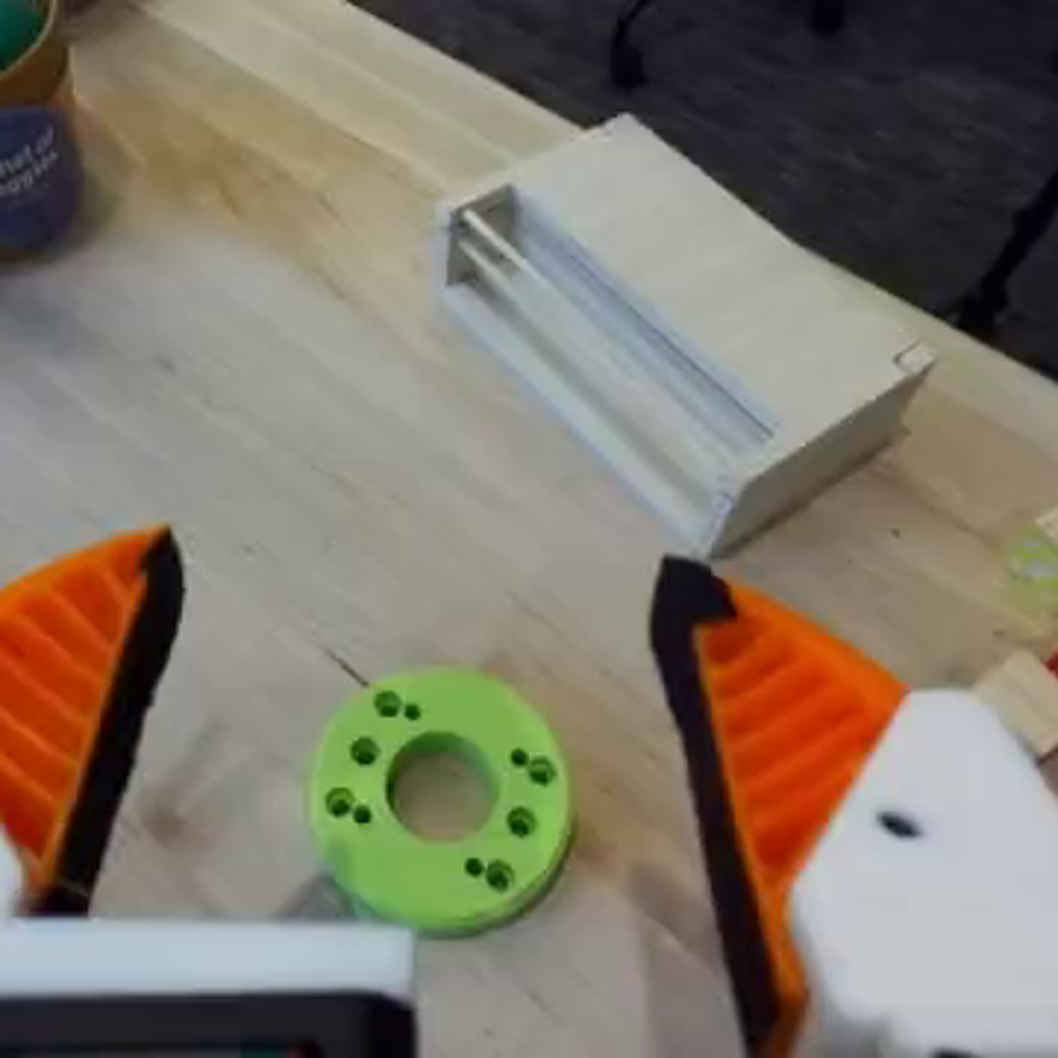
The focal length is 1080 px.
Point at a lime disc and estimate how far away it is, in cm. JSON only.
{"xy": [442, 800], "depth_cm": 37.4}
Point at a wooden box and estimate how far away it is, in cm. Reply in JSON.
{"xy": [692, 336], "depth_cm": 42.4}
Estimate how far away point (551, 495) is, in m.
0.45
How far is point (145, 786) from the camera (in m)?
0.38
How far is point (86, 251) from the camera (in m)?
0.52
